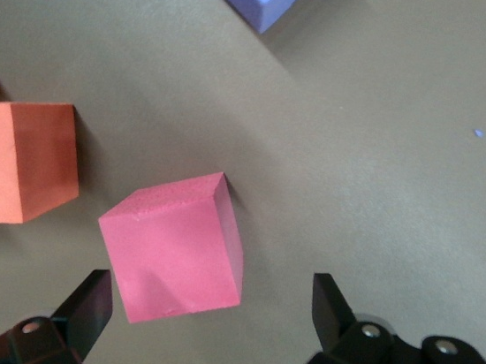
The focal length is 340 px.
Which direction, left or right, would you tug the orange cube @ (12, 150) to get it farther from the middle of the image? Answer: left
In a mirror-image copy of this picture, where would the orange cube @ (12, 150) be relative to the pink block @ (171, 236): right or left? Answer: right
Turn the image a quarter turn anticlockwise: which of the pink block @ (171, 236) or the orange cube @ (12, 150) is then nearer the right-hand edge? Answer: the pink block
Suppose the image is rotated 180 degrees. Which of the pink block @ (171, 236) or the orange cube @ (12, 150) would end up nearer the bottom edge? Answer: the orange cube
